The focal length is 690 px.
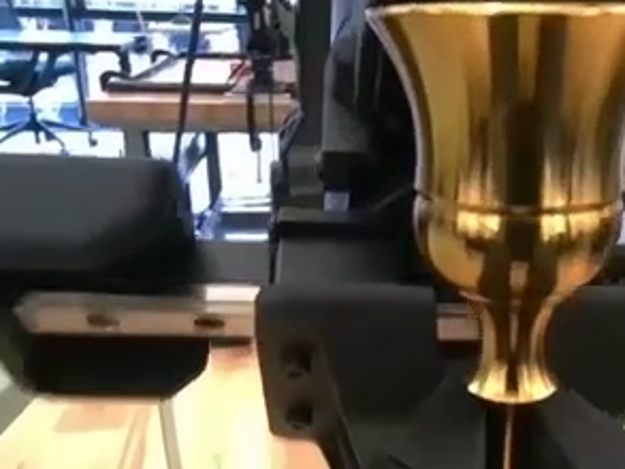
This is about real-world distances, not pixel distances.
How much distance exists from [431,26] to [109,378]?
0.10 m

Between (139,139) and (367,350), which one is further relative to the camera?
(139,139)

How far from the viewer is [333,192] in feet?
0.44

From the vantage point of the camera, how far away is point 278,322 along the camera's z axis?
0.11 m

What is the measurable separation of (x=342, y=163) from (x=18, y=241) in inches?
2.14

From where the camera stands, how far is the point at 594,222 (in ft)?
0.26

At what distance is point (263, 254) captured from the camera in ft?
0.43

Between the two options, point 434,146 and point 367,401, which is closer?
point 434,146

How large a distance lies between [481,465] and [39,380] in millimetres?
94

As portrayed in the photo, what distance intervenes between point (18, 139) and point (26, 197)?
4399 millimetres

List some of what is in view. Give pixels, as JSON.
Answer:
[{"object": "thin stem", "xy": [502, 467]}]

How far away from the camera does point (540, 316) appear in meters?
0.08

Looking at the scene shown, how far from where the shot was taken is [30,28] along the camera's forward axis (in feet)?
13.65

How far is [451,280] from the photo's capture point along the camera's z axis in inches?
3.36

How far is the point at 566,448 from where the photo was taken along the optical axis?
7.1 cm

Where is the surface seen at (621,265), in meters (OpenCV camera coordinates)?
(0.063, 0.006, 0.132)

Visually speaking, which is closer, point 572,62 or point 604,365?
point 572,62

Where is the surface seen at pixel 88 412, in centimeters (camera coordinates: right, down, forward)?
(-15.0, 12.3, 49.9)
